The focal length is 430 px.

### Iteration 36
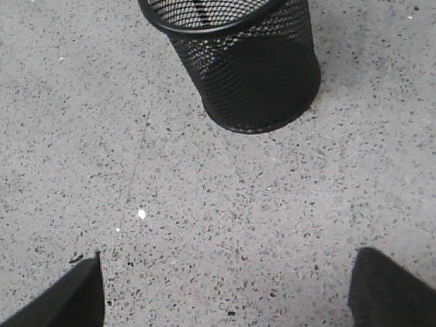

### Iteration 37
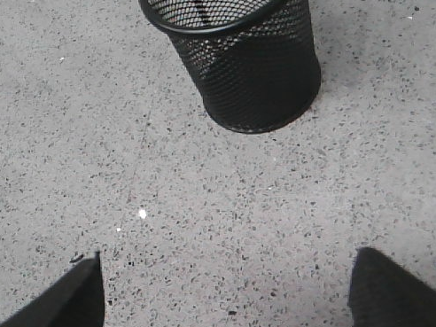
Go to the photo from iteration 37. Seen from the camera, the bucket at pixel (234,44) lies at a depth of 21.2cm.

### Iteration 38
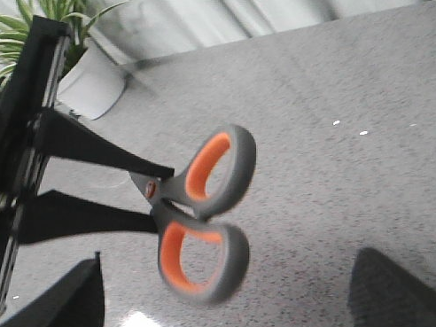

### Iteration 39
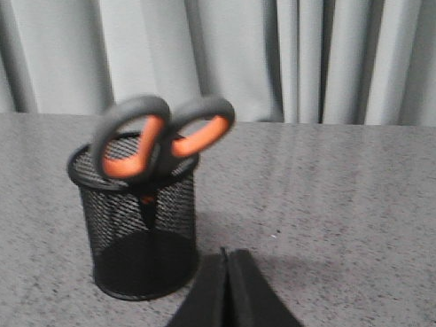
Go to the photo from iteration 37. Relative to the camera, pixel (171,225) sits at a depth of 26.6cm.
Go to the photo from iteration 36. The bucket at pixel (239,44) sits 21.0cm from the camera.
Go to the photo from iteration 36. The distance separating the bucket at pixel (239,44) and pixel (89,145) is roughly 15.3cm.
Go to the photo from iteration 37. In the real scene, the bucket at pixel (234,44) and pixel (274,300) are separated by 13.2cm, point to point.
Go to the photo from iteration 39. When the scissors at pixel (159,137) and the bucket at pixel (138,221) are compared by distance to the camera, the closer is the scissors.
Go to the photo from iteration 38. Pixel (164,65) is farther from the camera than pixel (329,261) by 66.4cm.
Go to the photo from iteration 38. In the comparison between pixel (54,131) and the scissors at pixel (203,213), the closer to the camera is the scissors at pixel (203,213).
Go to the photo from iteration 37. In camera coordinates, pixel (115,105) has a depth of 32.6cm.
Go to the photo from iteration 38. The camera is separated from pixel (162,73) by 103.9cm.
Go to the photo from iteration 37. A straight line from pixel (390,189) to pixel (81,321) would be 18.7cm long.
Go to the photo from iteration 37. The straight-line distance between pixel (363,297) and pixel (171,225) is 17.3cm.
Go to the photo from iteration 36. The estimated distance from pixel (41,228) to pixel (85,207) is 3.2cm.
